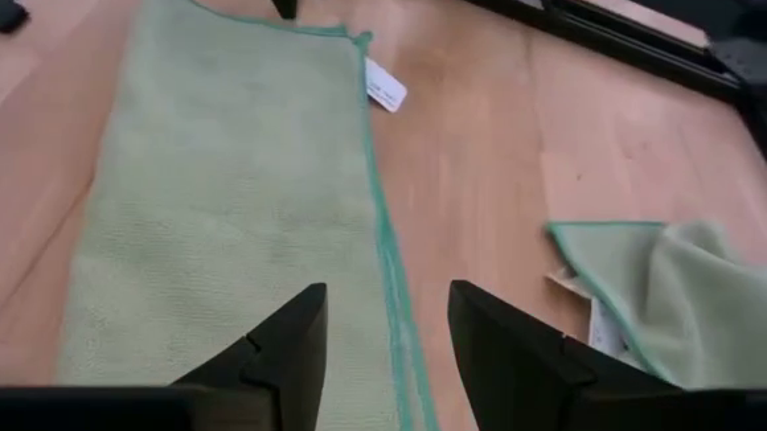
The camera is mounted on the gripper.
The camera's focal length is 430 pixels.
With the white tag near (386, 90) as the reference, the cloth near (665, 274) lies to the right in the picture.
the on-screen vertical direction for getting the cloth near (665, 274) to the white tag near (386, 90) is up
